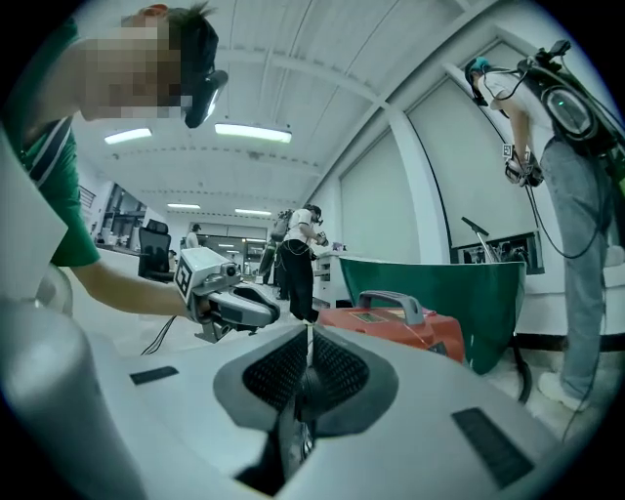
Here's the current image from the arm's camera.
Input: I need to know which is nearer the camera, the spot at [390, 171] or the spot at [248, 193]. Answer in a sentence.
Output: From the camera's viewpoint, the closer of the spot at [390, 171] and the spot at [248, 193] is the spot at [390, 171].
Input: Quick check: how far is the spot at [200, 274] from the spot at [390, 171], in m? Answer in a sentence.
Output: Taking depth into account, the spot at [200, 274] and the spot at [390, 171] are 2.25 m apart.
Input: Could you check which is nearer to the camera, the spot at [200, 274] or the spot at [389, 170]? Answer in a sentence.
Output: Of the spot at [200, 274] and the spot at [389, 170], the one in front from the camera's view is the spot at [200, 274].
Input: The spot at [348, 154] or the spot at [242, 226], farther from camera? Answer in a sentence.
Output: Ranking the spot at [348, 154] and the spot at [242, 226] by depth, the farther comes out as the spot at [242, 226].
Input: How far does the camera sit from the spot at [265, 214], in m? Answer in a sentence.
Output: The camera sees the spot at [265, 214] at a depth of 4.78 m.
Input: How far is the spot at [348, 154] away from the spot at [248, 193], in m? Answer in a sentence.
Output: Between the spot at [348, 154] and the spot at [248, 193], the distance is 3.14 m.
